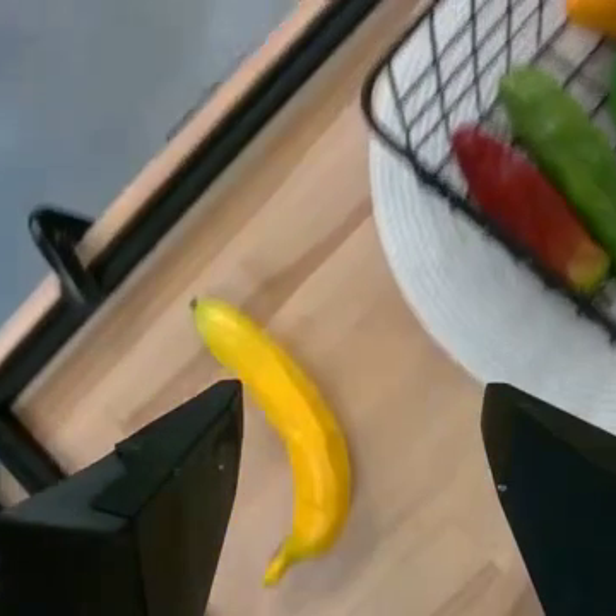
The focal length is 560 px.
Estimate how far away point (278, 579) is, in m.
0.359
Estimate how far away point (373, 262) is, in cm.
37.3
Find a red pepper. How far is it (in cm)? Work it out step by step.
Pixel: (524, 204)
Edge pixels: (454, 139), (603, 280)
Apparent size = sqrt((603 - 454)^2 + (280 - 139)^2) = 205 px
True size ≈ 12.5 cm
Distance from the camera = focal length * true size / apparent size = 560 * 12.5 / 205 = 34.1 cm
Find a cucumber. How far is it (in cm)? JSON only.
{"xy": [591, 168], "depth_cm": 31.7}
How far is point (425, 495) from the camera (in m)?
0.363
